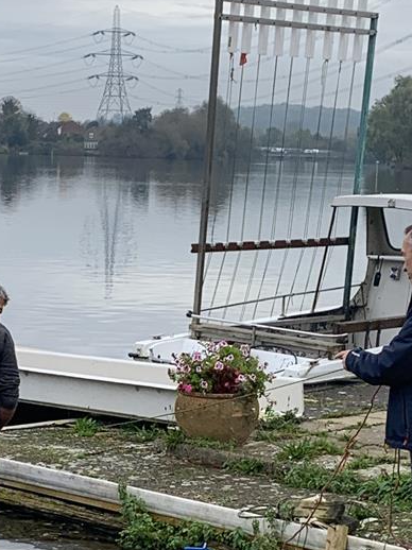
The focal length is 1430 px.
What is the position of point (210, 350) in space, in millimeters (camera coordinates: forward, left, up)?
(11659, -39, -616)

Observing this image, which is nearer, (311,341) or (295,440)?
(295,440)

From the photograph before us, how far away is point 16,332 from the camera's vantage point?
2954cm

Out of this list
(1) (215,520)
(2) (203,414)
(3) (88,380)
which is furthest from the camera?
(3) (88,380)

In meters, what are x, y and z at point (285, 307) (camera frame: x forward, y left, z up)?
(18.11, -0.99, -0.41)

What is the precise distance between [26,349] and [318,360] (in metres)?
3.18

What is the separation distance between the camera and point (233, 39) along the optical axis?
16.3 m

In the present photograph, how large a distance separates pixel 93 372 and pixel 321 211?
548cm

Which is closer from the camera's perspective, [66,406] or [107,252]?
[66,406]

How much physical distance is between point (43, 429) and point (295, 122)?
6.81m

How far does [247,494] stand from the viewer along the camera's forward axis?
33.7ft

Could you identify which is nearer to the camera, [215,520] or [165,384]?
[215,520]

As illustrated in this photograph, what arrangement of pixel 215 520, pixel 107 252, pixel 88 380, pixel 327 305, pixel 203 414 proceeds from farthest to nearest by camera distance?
pixel 107 252
pixel 327 305
pixel 88 380
pixel 203 414
pixel 215 520

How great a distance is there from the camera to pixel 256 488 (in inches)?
411

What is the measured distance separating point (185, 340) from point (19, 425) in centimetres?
289

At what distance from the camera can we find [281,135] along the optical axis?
18.6 meters

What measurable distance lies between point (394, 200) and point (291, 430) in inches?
170

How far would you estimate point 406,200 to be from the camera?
52.6 feet

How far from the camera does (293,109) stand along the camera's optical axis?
17.9m

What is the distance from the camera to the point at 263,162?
18.4 meters

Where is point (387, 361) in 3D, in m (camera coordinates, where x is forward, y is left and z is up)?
(6.76, -0.85, -0.41)

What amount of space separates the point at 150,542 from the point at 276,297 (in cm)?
744

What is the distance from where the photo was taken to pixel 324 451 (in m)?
11.5
